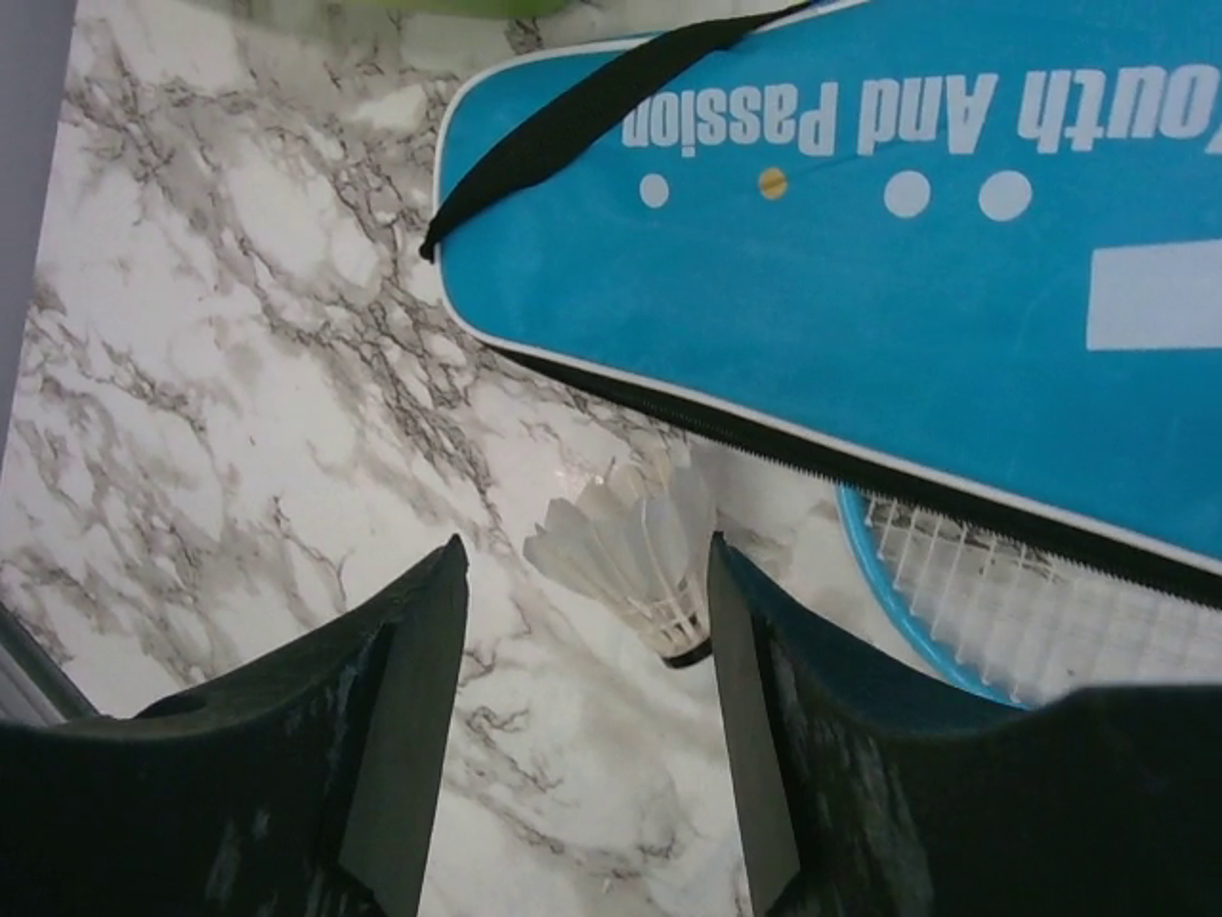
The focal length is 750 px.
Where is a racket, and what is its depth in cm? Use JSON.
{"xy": [1020, 625], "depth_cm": 22.6}
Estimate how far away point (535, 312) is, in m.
0.267
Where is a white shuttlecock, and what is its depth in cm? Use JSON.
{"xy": [625, 545], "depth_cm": 22.6}
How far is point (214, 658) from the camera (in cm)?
41.6
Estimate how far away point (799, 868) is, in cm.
7.9
